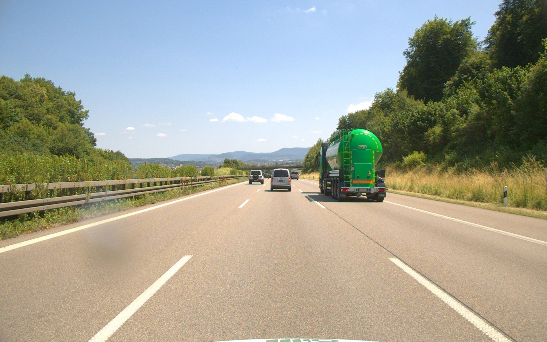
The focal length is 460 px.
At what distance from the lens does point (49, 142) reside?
73205 mm

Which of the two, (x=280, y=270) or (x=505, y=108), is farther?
(x=505, y=108)

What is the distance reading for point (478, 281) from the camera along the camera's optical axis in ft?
21.3

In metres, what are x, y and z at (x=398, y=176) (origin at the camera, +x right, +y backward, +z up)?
(12.16, -46.20, -0.80)

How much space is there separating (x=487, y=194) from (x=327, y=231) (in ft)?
55.8

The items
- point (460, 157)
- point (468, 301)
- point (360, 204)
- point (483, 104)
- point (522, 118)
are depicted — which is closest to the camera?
point (468, 301)

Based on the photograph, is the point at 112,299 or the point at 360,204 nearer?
the point at 112,299

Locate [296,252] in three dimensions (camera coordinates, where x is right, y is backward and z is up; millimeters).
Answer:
(354, -8831, -1536)

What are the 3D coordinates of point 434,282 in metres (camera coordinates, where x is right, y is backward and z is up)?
(2.17, -6.40, -1.52)

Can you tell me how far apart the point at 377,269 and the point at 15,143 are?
7128 centimetres

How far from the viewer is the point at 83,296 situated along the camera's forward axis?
5.60 meters

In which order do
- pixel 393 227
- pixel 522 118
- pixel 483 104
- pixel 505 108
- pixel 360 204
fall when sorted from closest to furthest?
pixel 393 227, pixel 360 204, pixel 522 118, pixel 505 108, pixel 483 104

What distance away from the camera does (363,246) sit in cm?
953

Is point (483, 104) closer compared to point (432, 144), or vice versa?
point (483, 104)

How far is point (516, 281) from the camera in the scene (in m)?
6.51

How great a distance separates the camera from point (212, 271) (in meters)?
7.13

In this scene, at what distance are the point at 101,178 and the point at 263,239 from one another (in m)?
10.1

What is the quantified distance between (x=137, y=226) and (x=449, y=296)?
9356 mm

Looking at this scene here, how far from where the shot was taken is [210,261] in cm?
780

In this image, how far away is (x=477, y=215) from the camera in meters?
16.9

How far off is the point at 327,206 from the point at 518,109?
18.7 meters

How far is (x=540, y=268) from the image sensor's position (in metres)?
7.47

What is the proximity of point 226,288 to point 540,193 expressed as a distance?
19.1 m
